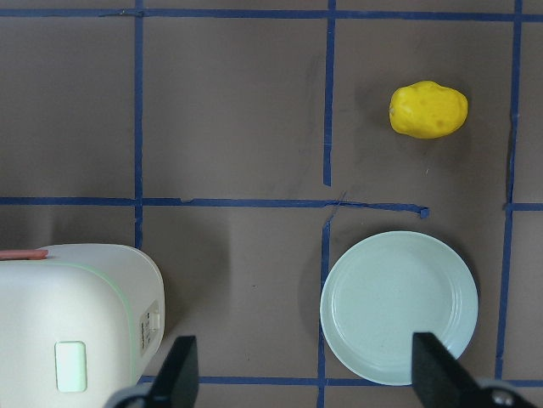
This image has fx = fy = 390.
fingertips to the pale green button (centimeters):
left: 18.4, down: 9.0, forward: 16.4
